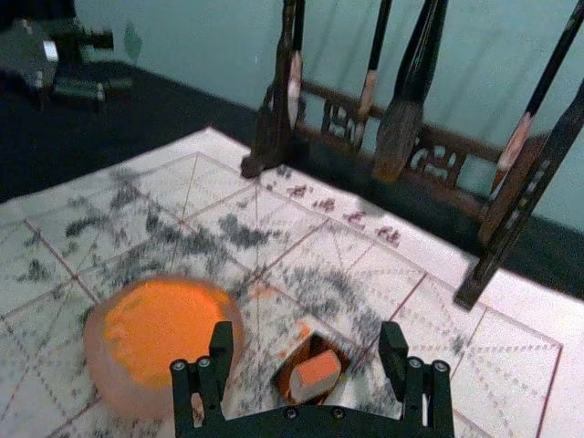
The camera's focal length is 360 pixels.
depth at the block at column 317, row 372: 15 centimeters
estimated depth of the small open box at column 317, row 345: 19 centimeters
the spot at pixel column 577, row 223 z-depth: 36 centimeters
